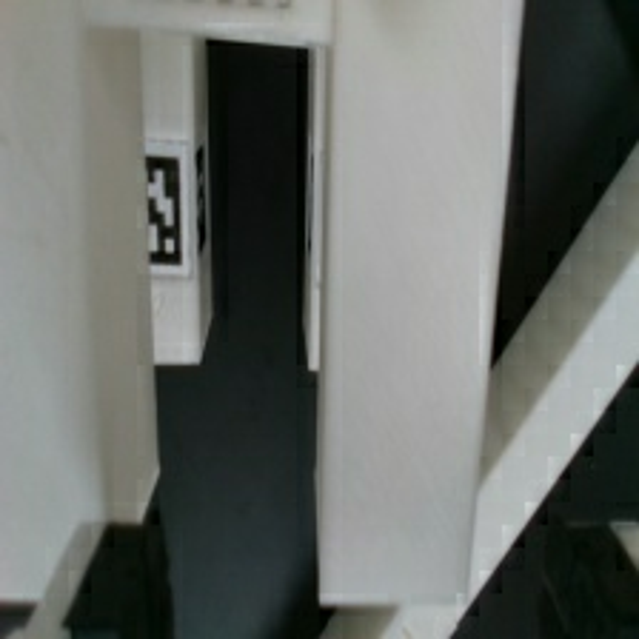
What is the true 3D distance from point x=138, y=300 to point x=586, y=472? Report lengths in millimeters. ~195 millimeters
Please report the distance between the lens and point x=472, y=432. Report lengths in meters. ~0.084 meters
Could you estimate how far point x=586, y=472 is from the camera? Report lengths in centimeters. ~20.4 centimeters
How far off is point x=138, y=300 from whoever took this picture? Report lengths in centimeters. ~10.0 centimeters
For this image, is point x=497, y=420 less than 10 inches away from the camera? yes
